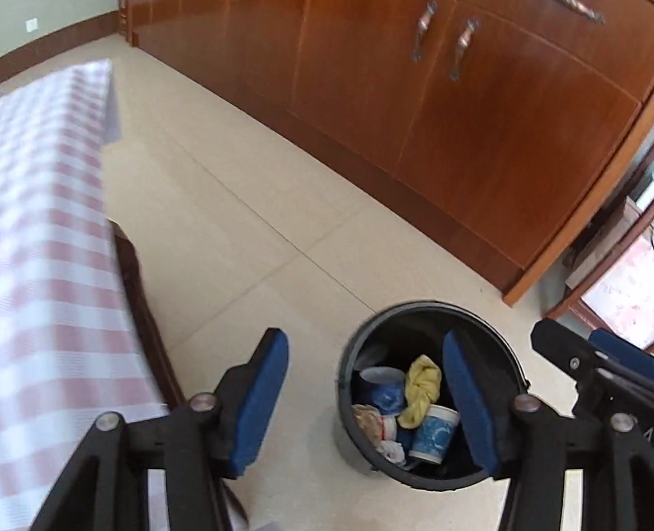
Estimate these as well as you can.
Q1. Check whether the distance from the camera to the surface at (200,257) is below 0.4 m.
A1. No.

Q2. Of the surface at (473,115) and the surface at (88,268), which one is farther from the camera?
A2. The surface at (473,115).

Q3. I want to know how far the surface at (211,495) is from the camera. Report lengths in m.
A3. 0.057 m.

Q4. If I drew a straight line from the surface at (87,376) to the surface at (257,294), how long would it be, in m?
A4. 0.562 m.

